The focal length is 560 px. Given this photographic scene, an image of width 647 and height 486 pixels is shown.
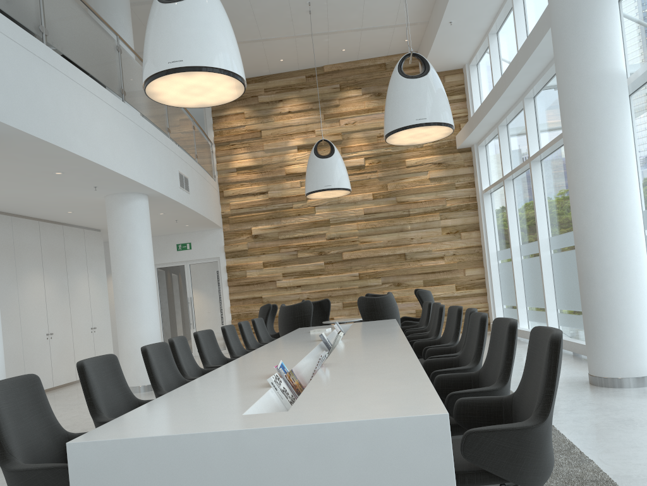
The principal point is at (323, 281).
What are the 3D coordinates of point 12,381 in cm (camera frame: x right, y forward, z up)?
(-150, 271, -48)

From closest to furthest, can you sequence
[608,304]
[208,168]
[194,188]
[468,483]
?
[468,483], [608,304], [194,188], [208,168]

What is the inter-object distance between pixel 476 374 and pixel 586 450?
0.98 m

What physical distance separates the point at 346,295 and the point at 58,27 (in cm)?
850

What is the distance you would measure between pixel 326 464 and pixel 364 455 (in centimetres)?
15

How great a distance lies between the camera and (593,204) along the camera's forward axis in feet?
18.6

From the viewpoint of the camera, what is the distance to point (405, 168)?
521 inches

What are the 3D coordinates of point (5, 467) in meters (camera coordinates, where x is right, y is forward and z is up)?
(-1.35, 2.38, -0.79)

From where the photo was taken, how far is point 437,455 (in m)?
2.08

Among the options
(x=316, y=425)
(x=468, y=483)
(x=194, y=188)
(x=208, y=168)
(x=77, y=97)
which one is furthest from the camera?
(x=208, y=168)

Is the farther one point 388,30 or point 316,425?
point 388,30

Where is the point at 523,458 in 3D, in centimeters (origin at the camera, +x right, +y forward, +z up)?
(81, 227, -71)

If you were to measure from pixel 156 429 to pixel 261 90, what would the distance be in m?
12.6

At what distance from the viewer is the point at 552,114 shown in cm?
882

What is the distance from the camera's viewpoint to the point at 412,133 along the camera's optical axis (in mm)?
6905

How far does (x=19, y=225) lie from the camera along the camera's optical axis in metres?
9.57

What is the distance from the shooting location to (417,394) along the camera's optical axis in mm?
2488

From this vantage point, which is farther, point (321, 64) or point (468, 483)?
point (321, 64)

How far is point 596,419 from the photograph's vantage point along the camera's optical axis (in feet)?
14.8

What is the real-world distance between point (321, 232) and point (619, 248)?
8.52m

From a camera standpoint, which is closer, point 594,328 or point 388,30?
point 594,328

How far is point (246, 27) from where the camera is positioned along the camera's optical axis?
11.2m

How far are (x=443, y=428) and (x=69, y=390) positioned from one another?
9.16 meters
